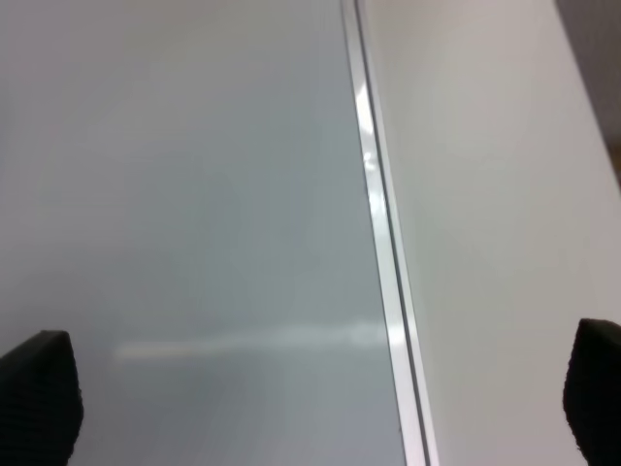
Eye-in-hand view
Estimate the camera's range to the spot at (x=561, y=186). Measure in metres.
0.410 m
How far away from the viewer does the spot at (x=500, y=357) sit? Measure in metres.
0.355 m
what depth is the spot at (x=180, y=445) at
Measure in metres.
0.324 m
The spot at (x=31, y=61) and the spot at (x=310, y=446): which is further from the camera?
The spot at (x=31, y=61)
